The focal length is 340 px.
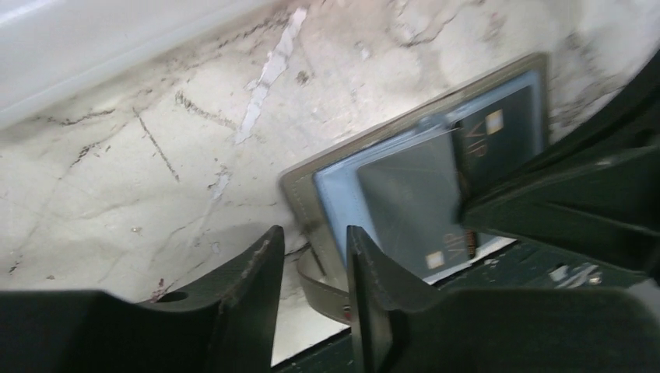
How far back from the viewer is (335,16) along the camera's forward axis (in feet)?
0.46

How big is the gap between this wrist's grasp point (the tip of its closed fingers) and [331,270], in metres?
0.04

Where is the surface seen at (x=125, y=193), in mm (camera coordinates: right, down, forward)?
(-82, 1, 132)

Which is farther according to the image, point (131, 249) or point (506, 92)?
point (506, 92)

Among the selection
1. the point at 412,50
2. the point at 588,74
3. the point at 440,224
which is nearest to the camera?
the point at 412,50

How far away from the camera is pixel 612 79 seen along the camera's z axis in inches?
8.57

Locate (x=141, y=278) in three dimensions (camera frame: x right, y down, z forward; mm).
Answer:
(-84, 39, 147)

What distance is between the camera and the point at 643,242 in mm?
149

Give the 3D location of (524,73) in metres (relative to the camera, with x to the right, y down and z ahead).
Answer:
(0.102, -0.062, 0.178)

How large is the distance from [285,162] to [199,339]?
0.11 metres

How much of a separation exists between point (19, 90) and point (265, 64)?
0.254 feet

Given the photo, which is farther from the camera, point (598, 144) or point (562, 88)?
point (562, 88)

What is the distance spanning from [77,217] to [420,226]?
155mm

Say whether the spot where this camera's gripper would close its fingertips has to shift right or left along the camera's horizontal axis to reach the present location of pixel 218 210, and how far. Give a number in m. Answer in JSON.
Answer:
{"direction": "left", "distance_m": 0.044}

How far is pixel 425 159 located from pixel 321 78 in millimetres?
64

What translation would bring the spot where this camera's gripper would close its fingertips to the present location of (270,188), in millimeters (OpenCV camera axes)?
(-22, -20, 6)

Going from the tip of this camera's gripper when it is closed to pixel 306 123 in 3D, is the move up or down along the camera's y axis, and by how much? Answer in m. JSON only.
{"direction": "up", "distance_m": 0.049}

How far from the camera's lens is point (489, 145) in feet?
0.59

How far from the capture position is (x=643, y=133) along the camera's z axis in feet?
0.42

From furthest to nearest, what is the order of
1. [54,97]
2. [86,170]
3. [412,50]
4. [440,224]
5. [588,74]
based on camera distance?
[588,74] → [440,224] → [412,50] → [86,170] → [54,97]

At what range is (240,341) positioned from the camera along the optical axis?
0.08m

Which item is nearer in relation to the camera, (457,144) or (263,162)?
(263,162)

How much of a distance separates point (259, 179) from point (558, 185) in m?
0.14

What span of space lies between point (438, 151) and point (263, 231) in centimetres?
9.5

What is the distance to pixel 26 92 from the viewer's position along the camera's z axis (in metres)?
0.09

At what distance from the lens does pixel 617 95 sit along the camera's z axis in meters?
0.15

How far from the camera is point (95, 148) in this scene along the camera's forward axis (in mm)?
123
